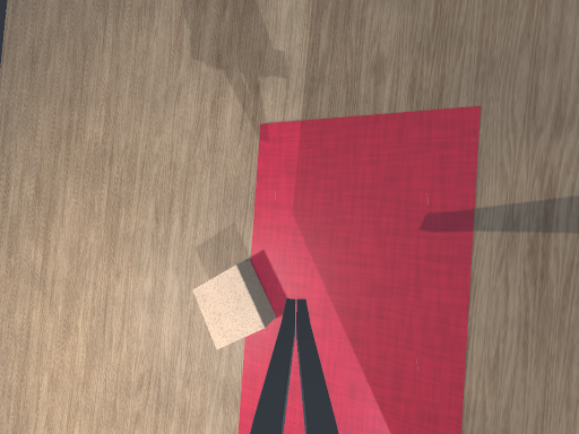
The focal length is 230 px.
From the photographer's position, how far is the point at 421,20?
9.25 inches

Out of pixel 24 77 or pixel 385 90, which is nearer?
pixel 385 90

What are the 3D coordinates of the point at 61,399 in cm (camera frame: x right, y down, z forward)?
(-40.2, 32.2, 40.2)

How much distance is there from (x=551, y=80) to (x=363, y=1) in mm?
198

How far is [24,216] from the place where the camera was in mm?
461

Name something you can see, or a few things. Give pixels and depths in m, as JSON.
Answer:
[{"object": "box", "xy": [234, 304], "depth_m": 0.257}]

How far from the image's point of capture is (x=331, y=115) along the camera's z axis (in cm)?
26.2

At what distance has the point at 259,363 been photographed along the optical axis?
27.9cm

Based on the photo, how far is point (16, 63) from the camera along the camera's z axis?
1.612ft

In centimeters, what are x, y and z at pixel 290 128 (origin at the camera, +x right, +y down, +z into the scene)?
(0.1, -10.8, 27.7)

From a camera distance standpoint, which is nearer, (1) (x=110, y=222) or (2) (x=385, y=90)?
(2) (x=385, y=90)

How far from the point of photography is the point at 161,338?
0.333m

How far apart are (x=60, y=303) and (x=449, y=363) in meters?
0.600

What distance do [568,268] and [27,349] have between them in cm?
81.1

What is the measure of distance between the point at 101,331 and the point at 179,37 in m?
0.482

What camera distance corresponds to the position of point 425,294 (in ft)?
0.734

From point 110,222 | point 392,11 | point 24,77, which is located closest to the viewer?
point 392,11

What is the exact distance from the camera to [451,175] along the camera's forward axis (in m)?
0.220
